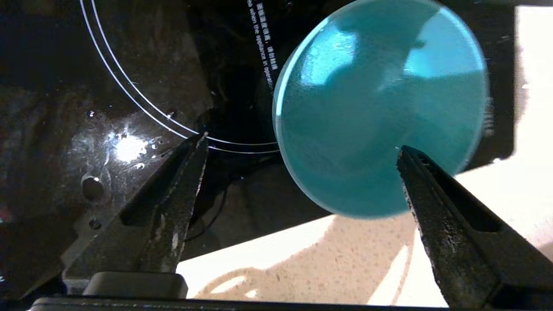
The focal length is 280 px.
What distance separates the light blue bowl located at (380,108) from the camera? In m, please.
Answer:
Approx. 0.182 meters
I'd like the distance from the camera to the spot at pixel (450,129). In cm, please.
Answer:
Approx. 15.9 centimeters
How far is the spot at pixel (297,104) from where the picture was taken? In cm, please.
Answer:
Approx. 17.5 centimeters
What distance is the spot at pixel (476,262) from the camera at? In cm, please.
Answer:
Approx. 6.9 centimeters
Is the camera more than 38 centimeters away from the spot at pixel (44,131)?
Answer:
No
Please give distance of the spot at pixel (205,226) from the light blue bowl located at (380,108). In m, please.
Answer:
Approx. 0.143 meters
